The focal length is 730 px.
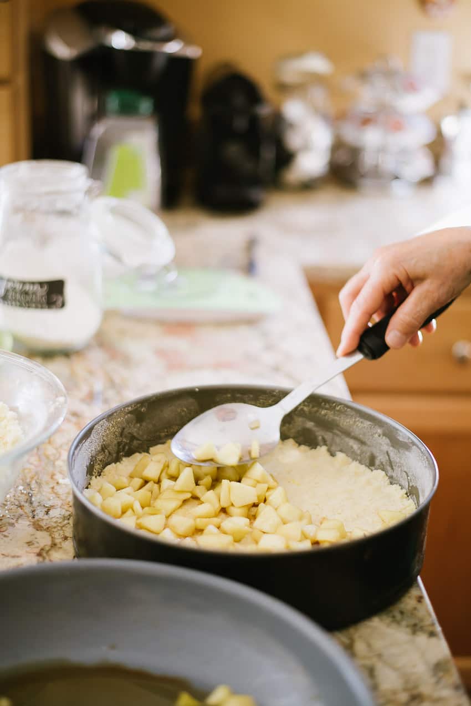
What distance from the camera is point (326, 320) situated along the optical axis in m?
1.77

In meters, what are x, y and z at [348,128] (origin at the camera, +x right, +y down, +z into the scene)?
(0.37, -0.74, 2.39)

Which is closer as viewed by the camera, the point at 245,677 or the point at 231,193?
the point at 245,677

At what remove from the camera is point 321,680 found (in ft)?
1.65

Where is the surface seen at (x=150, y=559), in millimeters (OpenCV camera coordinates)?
(-71, 173, 608)

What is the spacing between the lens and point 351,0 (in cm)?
239

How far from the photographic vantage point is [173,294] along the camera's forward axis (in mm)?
1496

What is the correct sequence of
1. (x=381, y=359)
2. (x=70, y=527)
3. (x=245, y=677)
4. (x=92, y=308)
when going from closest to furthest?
1. (x=245, y=677)
2. (x=70, y=527)
3. (x=92, y=308)
4. (x=381, y=359)

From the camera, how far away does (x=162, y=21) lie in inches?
76.4

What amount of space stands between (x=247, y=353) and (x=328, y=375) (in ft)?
1.37

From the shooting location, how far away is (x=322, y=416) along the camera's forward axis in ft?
2.95

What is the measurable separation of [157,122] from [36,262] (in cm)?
104

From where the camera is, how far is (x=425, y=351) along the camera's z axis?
5.62 feet

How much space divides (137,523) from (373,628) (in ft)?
0.80

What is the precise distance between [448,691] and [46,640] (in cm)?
32

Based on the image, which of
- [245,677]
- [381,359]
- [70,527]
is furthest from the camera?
[381,359]

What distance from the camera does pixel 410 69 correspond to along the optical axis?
2.47 metres

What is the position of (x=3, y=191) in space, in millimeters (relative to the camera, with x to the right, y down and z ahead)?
(-364, -252, 1136)

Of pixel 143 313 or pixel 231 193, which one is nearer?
pixel 143 313

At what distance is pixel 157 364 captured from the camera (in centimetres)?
123

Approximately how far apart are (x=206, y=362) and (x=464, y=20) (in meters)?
1.83

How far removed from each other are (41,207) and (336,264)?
792 millimetres

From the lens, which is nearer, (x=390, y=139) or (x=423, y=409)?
(x=423, y=409)
